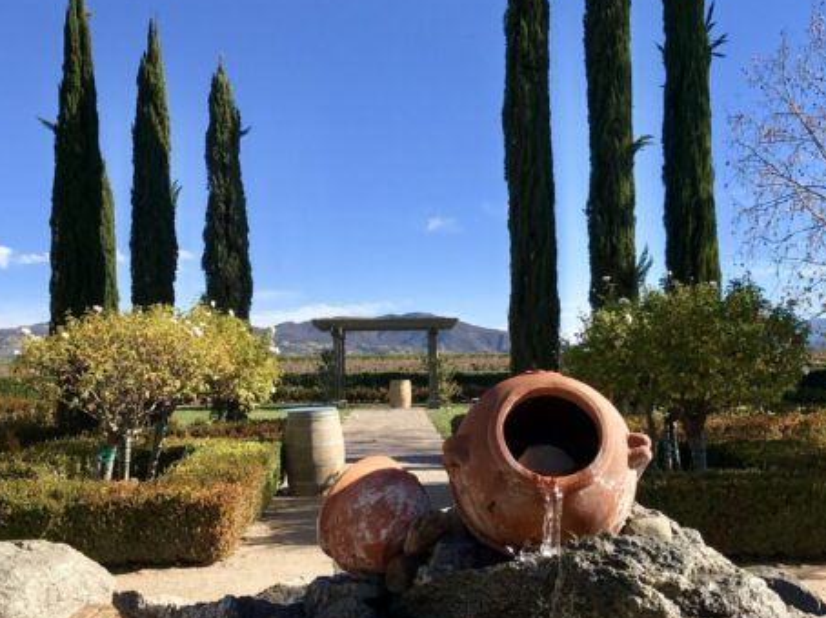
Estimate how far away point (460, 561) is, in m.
3.514
